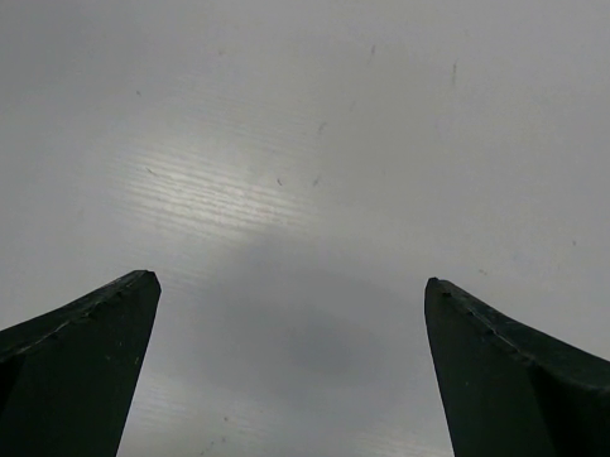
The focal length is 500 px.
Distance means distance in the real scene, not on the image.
d(the spot at pixel column 575, row 49, the spot at pixel column 560, row 192): 11 cm
more remote of the spot at pixel column 575, row 49 and the spot at pixel column 38, row 421: the spot at pixel column 575, row 49
the spot at pixel column 423, row 160 z-depth: 37 cm
range to the spot at pixel column 490, row 381: 10 cm
the spot at pixel column 389, row 331 to the spot at pixel column 339, row 330 straight line: 4 cm
dist the spot at pixel column 423, row 160 to the spot at pixel column 490, row 381: 29 cm
